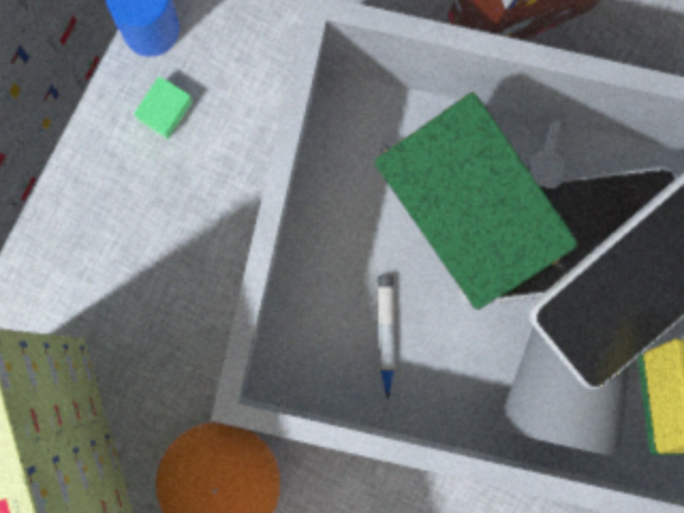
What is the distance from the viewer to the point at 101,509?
688 millimetres

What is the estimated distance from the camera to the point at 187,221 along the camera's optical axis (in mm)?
825

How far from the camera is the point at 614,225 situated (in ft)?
2.517

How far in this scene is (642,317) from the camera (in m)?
0.741

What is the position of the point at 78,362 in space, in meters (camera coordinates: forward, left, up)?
(0.759, 0.170, -0.068)

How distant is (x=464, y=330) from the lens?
0.826 metres

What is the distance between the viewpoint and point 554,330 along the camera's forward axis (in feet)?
2.396

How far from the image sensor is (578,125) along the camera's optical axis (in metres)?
0.838

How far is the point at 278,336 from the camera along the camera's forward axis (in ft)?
2.686
